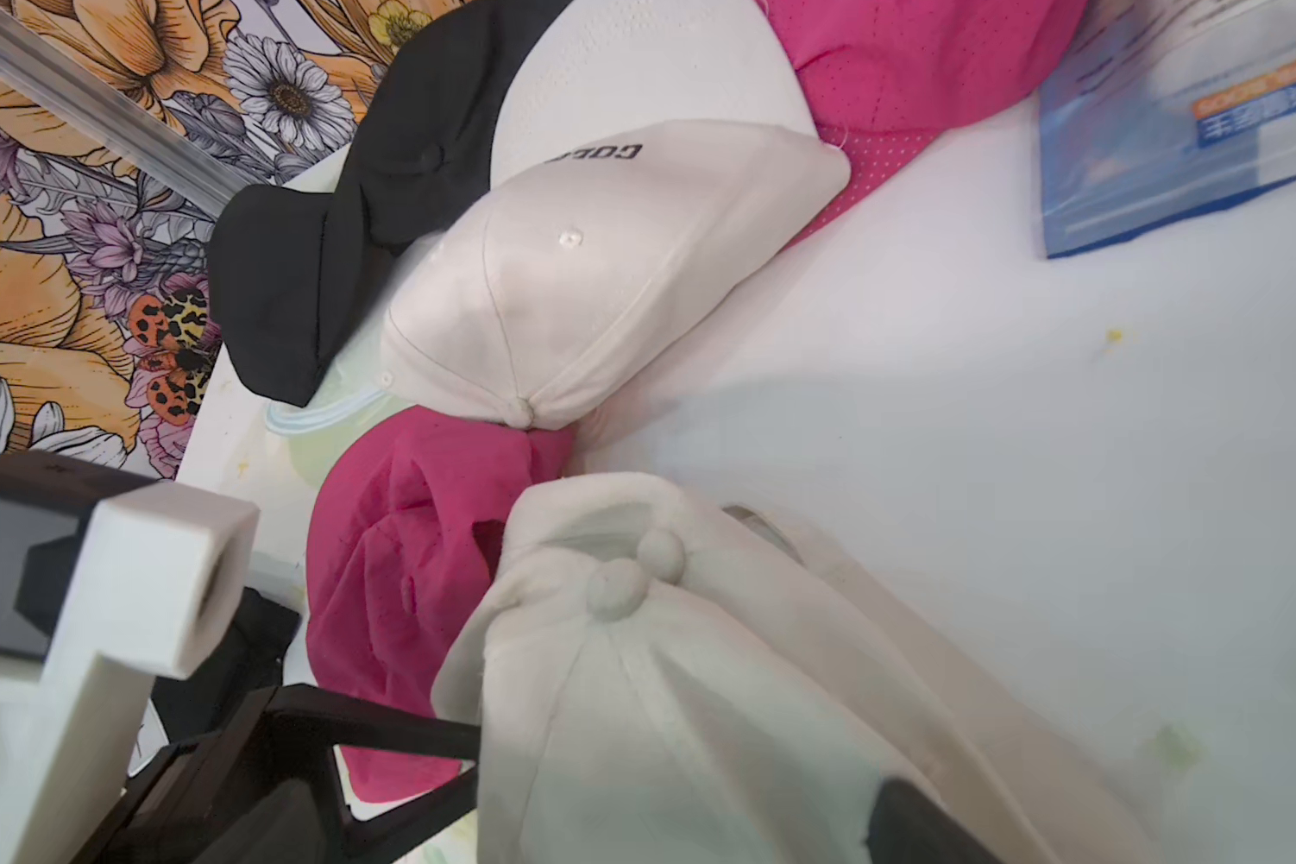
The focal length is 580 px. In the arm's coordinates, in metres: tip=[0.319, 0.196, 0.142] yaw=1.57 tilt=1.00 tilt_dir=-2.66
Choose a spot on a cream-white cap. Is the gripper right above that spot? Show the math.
Cream-white cap: pixel (600, 251)
Where the gripper would land: (669, 789)
Offset right in the image: about -0.039 m
Offset up in the image: about 0.165 m
Image right, in the arm's axes = (cos(yaw), sin(yaw)) = (cos(1.57), sin(1.57)) = (0.001, 1.000)
Image up, in the arm's axes = (-sin(yaw), cos(yaw)) = (-1.000, 0.001)
Move = offset right * image right + offset up * image up = -0.039 * (0.001, 1.000) + 0.165 * (-1.000, 0.001) = (-0.165, -0.039) m
New position = tip + move = (0.319, 0.196) + (-0.165, -0.039) = (0.154, 0.157) m
Length of the move = sqrt((-0.165)^2 + (-0.039)^2) = 0.170 m
Lined up (within 0.02 m)? 0.170 >= 0.02, so no
